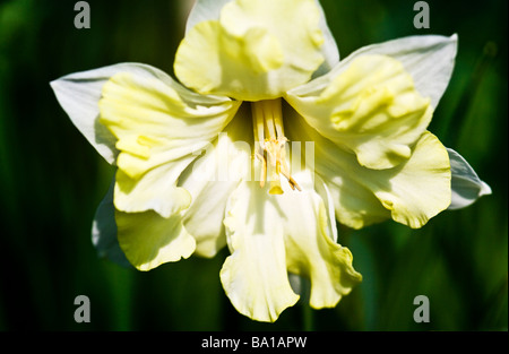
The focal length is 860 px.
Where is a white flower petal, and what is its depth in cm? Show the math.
Position in the image: (88, 98)
Edge pixels: (76, 127), (128, 62)
Apparent size = √((128 − 76)² + (127 − 62)²) = 83 px
Physical size ≈ 1.7 cm
Depth = focal length × physical size ÷ apparent size = 860 × 1.7 ÷ 83 = 17.6 cm
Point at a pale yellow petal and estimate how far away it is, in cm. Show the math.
Position in the image: (380, 186)
Edge pixels: (288, 137), (449, 199)
Apparent size = √((449 − 288)² + (199 − 137)²) = 173 px
Physical size ≈ 3.8 cm
Depth = focal length × physical size ÷ apparent size = 860 × 3.8 ÷ 173 = 18.9 cm
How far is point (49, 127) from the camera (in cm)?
23.5
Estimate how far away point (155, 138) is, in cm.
18.2
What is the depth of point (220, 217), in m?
0.20
